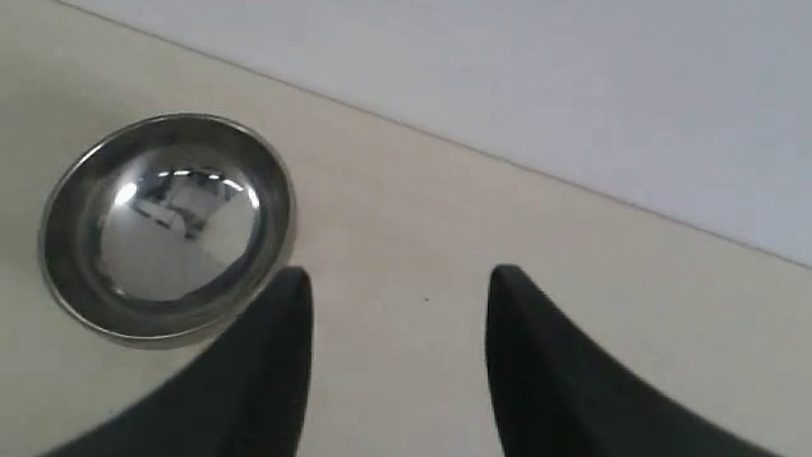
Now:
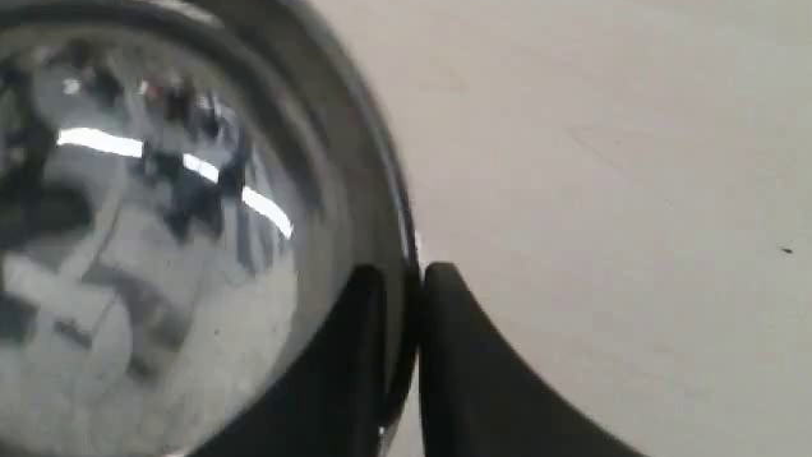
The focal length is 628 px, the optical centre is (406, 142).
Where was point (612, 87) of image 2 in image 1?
[367, 232]
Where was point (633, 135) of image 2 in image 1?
[374, 253]
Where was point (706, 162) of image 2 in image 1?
[402, 265]
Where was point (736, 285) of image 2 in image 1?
[408, 316]
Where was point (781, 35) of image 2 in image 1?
[437, 212]
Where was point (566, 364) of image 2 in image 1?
[336, 352]
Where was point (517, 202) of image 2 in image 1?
[321, 283]
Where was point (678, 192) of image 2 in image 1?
[389, 278]
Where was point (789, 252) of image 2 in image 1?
[429, 302]
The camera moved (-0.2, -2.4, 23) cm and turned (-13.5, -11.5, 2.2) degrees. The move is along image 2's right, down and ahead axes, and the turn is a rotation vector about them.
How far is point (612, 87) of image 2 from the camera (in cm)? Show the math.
Same point in image 1: (367, 232)
Lens distortion: small
With the camera's turn undone = (367, 232) rotated by (13.5, 11.5, -2.2) degrees = (495, 82)
Parallax in x = 495 − 612 = -117 px
Pixels from centre = 495 − 406 = 89 px
Depth = (focal length × move right − pixels from centre × move ahead) / parallax = (628 × (-0.2) − 89 × 23) / (-117) = (-125.6 − 2047) / (-117) = -2172.6 / (-117) = 18.6 cm
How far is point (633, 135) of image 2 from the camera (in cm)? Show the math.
Same point in image 1: (374, 253)
Lens distortion: small
With the camera's turn undone = (374, 253) rotated by (13.5, 11.5, -2.2) degrees = (502, 102)
Parallax in x = 502 − 633 = -131 px
Pixels from centre = 502 − 406 = 96 px
Depth = (focal length × move right − pixels from centre × move ahead) / parallax = (628 × (-0.2) − 96 × 23) / (-131) = (-125.6 − 2208) / (-131) = -2333.6 / (-131) = 17.8 cm
